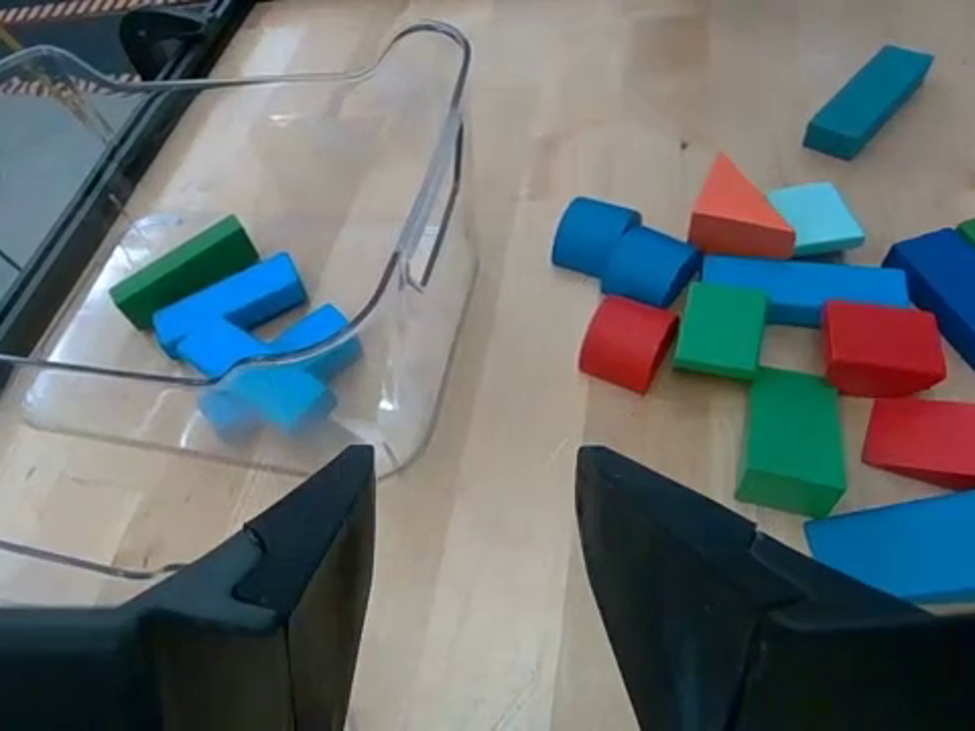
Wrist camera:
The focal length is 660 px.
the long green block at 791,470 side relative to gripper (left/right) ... Right
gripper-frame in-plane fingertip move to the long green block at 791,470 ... 11.3 cm to the right and 4.8 cm down
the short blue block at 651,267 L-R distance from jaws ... 8.8 cm to the right
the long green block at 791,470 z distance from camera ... 21.6 cm
